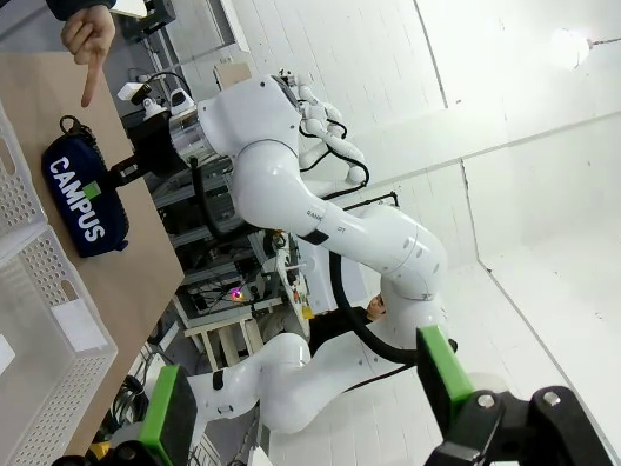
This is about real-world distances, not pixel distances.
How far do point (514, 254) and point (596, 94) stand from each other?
1.85 m

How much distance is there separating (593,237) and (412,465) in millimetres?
2906

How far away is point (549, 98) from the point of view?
3471 millimetres

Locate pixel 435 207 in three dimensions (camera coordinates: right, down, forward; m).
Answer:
(1.192, -0.239, 3.936)

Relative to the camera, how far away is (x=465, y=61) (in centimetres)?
340.8

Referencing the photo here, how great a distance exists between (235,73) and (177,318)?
5.100ft

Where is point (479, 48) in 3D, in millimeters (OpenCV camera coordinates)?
(1517, -1620, 3352)

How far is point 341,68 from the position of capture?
349.2cm

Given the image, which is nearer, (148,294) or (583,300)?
(148,294)

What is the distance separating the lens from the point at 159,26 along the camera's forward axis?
9.376 ft

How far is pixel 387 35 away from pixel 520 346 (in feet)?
8.91

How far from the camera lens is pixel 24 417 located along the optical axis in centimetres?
43.4

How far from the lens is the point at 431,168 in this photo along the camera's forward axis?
379.6cm

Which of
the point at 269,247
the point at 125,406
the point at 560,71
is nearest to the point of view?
the point at 125,406

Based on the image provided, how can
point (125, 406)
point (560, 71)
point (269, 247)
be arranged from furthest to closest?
point (560, 71), point (269, 247), point (125, 406)

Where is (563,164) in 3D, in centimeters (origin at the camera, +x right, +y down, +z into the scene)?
(253.0, -67.7, 370.1)

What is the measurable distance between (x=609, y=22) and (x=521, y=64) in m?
1.20

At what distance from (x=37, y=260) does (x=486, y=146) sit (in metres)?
3.86

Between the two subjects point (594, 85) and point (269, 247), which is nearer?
point (269, 247)

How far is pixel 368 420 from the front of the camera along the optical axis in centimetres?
277.8

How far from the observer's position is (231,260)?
255.5 cm

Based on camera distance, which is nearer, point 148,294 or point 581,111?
point 148,294

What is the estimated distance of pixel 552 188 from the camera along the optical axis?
12.463ft
